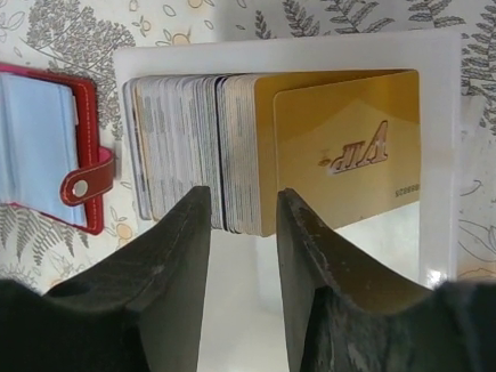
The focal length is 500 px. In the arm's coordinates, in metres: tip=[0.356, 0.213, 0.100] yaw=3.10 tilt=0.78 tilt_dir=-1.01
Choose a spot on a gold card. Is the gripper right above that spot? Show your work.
Gold card: pixel (346, 123)
Going straight down, the gripper lands at: (257, 188)
Error right in the picture ≈ 0.019 m
Error up in the picture ≈ 0.018 m
Picture right, in the arm's axes = (cos(yaw), sin(yaw)) = (cos(3.10), sin(3.10)) = (-0.999, 0.042)
Picture up, in the arm's axes = (-sin(yaw), cos(yaw)) = (-0.042, -0.999)
Move = error right × picture right + error up × picture up = 0.019 × (-0.999, 0.042) + 0.018 × (-0.042, -0.999) = (-0.020, -0.017) m
Goal = tip + move = (0.356, 0.213) + (-0.020, -0.017) = (0.336, 0.196) m
Distance to move = √((-0.020)² + (-0.017)²) = 0.026 m
Lined up (within 0.02 m)? 0.026 ≥ 0.02, so no
